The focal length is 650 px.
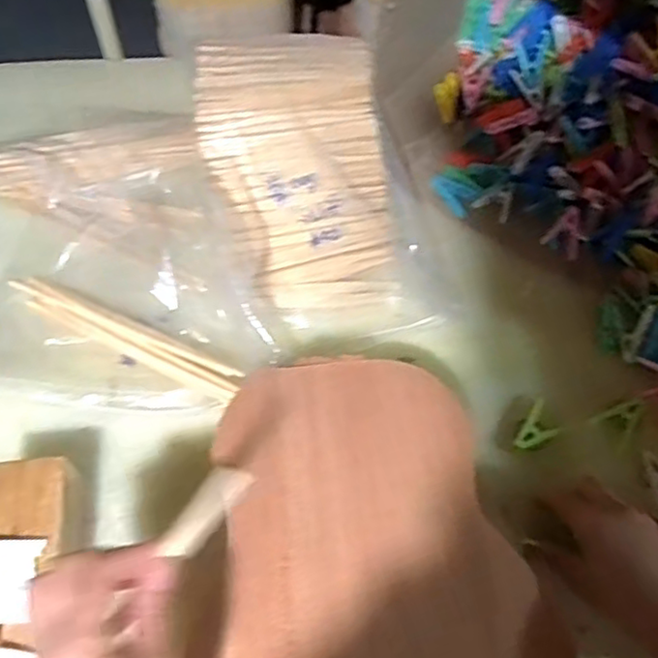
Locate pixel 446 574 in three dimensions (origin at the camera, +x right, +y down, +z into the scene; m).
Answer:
(0.080, 0.167, 0.446)

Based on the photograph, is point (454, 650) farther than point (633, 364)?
No

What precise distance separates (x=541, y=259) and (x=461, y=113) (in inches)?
8.38

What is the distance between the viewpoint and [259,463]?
0.49 meters

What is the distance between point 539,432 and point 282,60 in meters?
0.43

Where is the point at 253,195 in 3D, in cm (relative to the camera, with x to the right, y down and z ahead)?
(-7.5, -13.2, 64.7)

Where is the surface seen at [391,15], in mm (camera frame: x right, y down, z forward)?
(56, -281, 587)

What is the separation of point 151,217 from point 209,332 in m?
0.16

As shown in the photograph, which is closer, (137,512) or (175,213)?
(137,512)

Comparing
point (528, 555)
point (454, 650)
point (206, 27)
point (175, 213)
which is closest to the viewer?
point (454, 650)

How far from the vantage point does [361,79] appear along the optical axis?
656 millimetres

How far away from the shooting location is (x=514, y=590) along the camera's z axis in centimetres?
44.6

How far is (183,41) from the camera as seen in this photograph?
0.96m

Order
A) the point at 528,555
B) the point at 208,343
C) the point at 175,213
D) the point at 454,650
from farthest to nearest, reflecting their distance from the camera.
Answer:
the point at 175,213 → the point at 208,343 → the point at 528,555 → the point at 454,650

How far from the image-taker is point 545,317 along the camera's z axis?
25.68 inches

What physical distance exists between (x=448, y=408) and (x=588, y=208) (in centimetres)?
31.2

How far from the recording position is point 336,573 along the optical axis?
0.45 m

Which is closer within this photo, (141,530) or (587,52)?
(141,530)

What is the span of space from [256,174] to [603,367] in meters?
0.38

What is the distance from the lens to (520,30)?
71.5cm

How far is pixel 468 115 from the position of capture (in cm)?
76.9

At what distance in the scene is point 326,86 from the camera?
65.0cm

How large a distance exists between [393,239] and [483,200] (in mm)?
136
